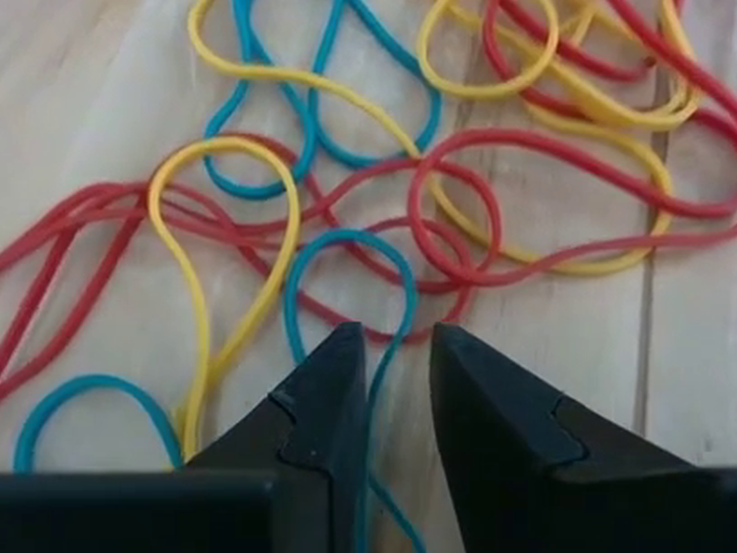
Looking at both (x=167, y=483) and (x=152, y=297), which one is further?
(x=152, y=297)

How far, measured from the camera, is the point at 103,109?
0.455 feet

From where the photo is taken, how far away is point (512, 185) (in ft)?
0.419

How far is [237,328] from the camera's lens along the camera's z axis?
0.117 meters

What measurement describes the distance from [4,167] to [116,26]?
4.6 cm

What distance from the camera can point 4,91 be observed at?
14.2cm

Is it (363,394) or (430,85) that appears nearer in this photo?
(363,394)

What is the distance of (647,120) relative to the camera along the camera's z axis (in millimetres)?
125

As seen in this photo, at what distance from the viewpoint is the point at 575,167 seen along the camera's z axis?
0.129m

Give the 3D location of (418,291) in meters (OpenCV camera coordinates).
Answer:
(0.010, 0.003, 0.120)

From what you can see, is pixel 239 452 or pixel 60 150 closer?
pixel 239 452

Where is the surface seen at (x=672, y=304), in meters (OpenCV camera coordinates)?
(0.060, 0.005, 0.118)

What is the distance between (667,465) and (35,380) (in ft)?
0.364

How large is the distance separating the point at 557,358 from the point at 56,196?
0.371 feet

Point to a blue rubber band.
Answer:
(394, 344)

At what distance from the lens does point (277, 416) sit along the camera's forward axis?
0.232 ft

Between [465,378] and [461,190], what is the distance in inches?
2.09

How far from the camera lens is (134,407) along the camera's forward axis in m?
0.114
